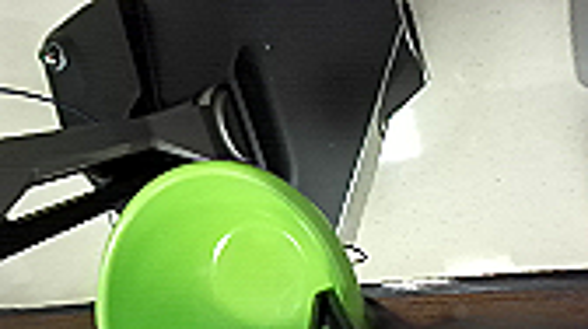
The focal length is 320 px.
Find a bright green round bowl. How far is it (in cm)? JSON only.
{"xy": [222, 253], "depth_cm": 18.1}
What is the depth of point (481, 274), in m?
0.720
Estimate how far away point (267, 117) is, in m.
0.445
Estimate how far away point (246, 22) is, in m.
0.452
